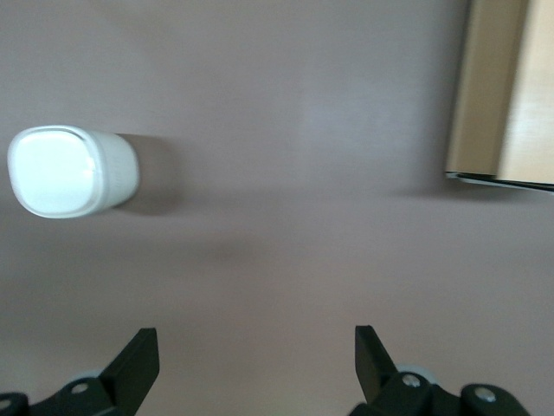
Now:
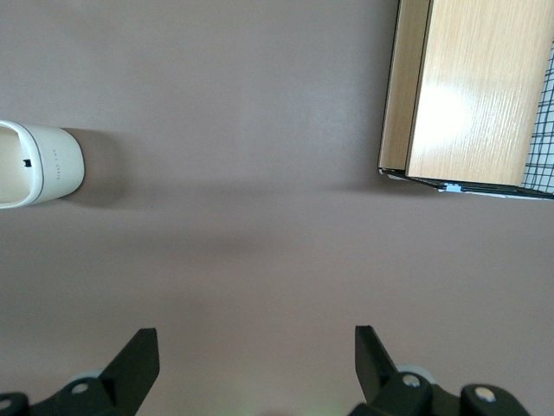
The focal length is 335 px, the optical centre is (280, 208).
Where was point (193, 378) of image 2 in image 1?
[244, 394]
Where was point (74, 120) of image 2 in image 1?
[129, 126]
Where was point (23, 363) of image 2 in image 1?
[69, 377]
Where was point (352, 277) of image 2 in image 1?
[416, 287]
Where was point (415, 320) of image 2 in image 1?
[483, 333]
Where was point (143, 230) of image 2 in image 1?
[196, 238]
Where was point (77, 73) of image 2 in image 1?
[133, 77]
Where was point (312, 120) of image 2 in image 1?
[377, 123]
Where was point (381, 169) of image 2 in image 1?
[450, 173]
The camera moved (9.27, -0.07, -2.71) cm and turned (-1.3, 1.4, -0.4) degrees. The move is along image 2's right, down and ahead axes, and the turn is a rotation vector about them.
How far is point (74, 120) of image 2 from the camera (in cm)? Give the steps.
In image 1: (129, 126)
Lens distortion: small
Without the rotation = (129, 126) rotated by (1.3, -1.4, 0.4) degrees = (119, 116)
Shift in x = 119 − 74 = 45 px
Pixels from centre = 119 − 280 = -161 px
Depth = (focal length × move right − pixels from centre × move ahead) / shift = (335 × 9.27 − (-161) × (-2.71)) / 45 = (3105.45 − 436.31) / 45 = 2669.14 / 45 = 59.3 cm
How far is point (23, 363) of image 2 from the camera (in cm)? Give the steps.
In image 1: (69, 377)
Lens distortion: small
Without the rotation = (69, 377) rotated by (1.3, -1.4, 0.4) degrees = (59, 369)
Shift in x = 59 − 23 = 36 px
Pixels from centre = 59 − 280 = -221 px
Depth = (focal length × move right − pixels from centre × move ahead) / shift = (335 × 9.27 − (-221) × (-2.71)) / 36 = (3105.45 − 598.91) / 36 = 2506.54 / 36 = 69.6 cm
